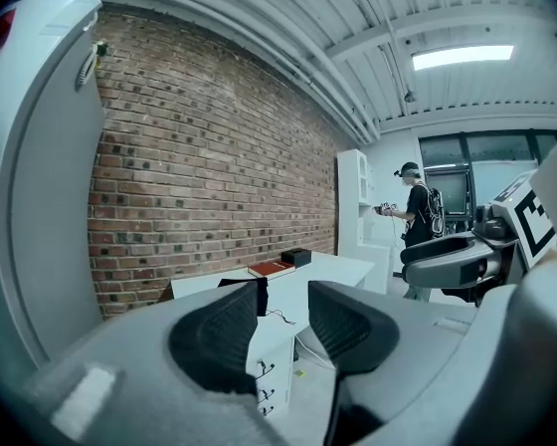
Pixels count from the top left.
Input: what is the distance from camera to the surface at (397, 101) minus the distance to the surface at (417, 253)
(in inches) Roughly is fine. Just the number.
Output: 53
Input: I want to know how far the surface at (312, 119) is from the camera. (in inches) Roughly is fine. Just the number.
Output: 56
Input: How far off is the surface at (199, 111) from the surface at (305, 247)? (in inches) Roughly is fine. Just the number.
Output: 54
Input: Would the surface at (199, 111) be more than 11 in from the camera in this shot? Reply YES or NO.
Output: YES.
Input: What is the depth value of the surface at (174, 109)? (in inches) Roughly is fine. Just the number.
Output: 23
